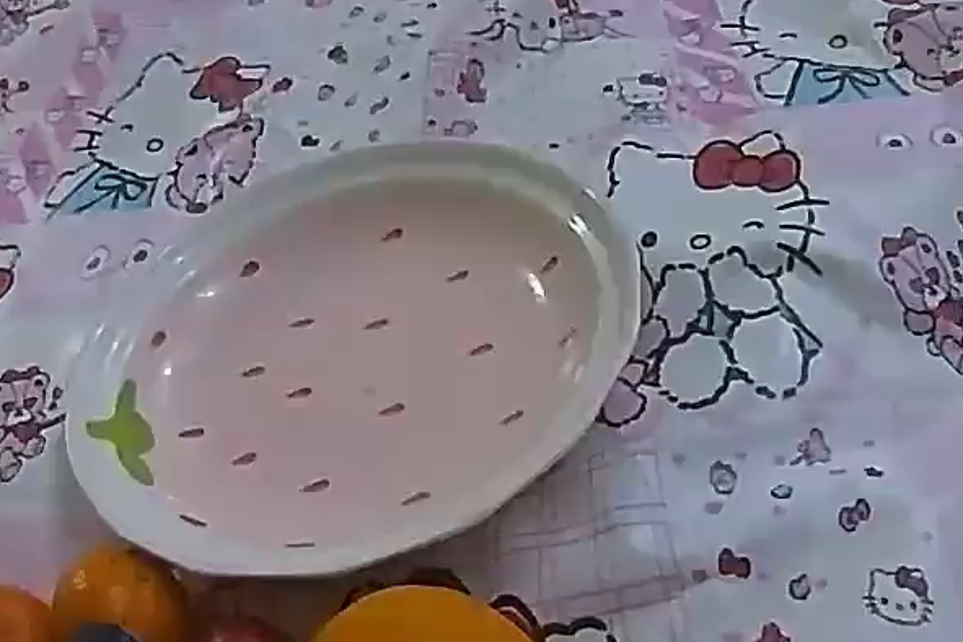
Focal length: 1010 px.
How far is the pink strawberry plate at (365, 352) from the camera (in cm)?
33.0
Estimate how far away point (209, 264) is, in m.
0.37
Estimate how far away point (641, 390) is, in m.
0.31
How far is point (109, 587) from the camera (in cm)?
25.3
